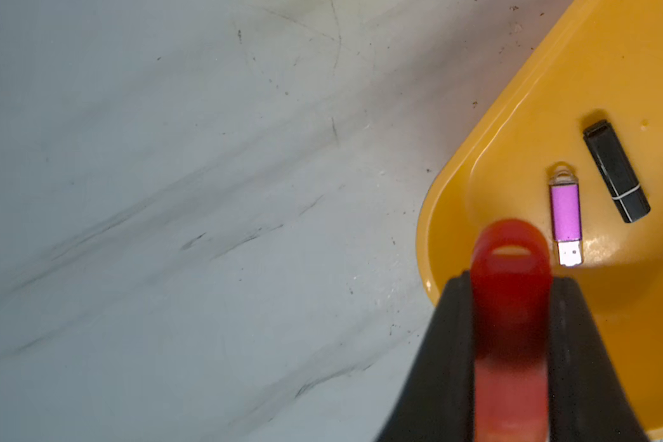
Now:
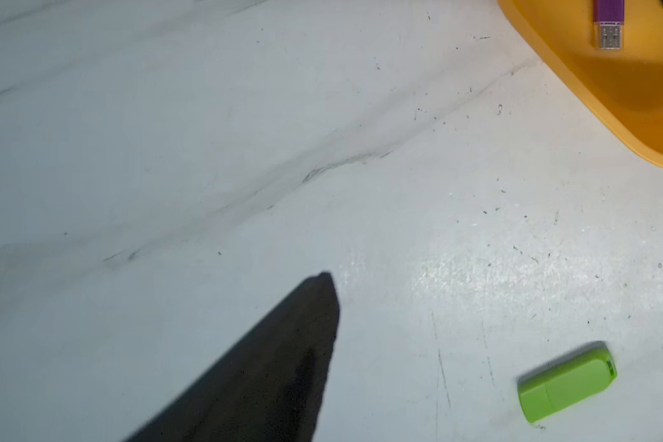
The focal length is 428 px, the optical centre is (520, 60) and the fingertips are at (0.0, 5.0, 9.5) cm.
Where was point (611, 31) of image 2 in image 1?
[570, 247]
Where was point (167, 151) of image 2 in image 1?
[174, 381]
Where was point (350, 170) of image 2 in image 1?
[337, 382]
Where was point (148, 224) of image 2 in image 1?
out of view
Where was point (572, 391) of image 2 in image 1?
out of view
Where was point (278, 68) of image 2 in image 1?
[261, 302]
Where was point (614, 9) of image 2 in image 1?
[572, 228]
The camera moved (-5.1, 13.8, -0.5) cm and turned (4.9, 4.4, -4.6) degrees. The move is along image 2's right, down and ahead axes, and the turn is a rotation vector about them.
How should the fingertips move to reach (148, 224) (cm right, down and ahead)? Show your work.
Match in image 1: out of view, so can't triangulate
Depth by eye: about 23.0 cm
Right of the camera: about -20.1 cm
Down from the camera: about 8.3 cm
Offset = (right, down, depth) - fingertips = (-20.1, 8.3, 23.0) - (0.0, 5.0, 9.5) = (-20.1, 3.3, 13.5) cm
Is that point where the fingertips would close? no
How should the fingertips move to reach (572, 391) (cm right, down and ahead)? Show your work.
Match in image 1: out of view, so can't triangulate
Depth by eye: about 24.7 cm
Right of the camera: about 3.0 cm
Down from the camera: about 17.9 cm
Offset = (right, down, depth) - fingertips = (3.0, 17.9, 24.7) - (0.0, 5.0, 9.5) = (3.0, 12.9, 15.2) cm
Is that point where the fingertips would close? no
